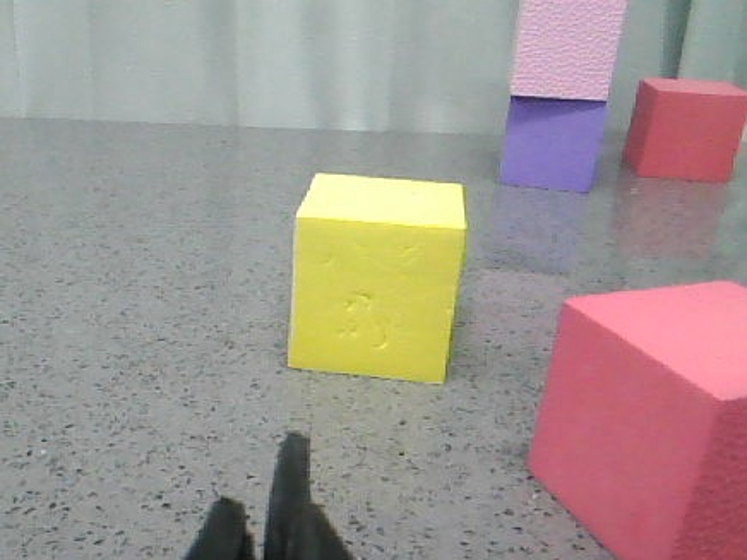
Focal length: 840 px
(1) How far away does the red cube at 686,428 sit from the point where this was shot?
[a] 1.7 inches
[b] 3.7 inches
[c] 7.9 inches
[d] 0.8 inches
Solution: [c]
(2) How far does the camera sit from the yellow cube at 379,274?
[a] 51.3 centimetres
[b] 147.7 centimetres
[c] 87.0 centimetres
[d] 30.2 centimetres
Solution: [d]
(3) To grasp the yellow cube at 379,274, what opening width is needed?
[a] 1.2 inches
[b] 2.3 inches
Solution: [b]
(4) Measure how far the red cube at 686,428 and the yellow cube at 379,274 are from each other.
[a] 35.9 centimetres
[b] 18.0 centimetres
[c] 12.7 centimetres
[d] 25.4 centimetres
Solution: [c]
